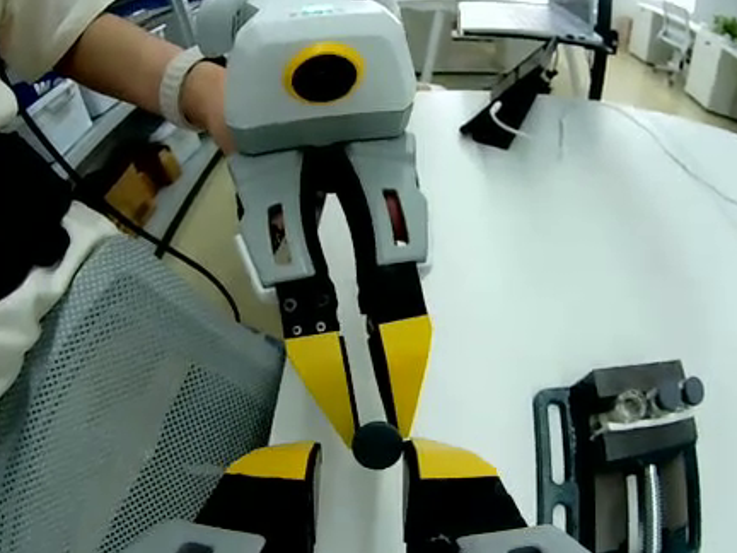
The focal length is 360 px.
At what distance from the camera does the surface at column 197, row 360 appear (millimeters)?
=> ~230 mm
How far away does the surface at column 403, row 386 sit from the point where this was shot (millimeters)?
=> ~131 mm
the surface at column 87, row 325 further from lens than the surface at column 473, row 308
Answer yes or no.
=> no
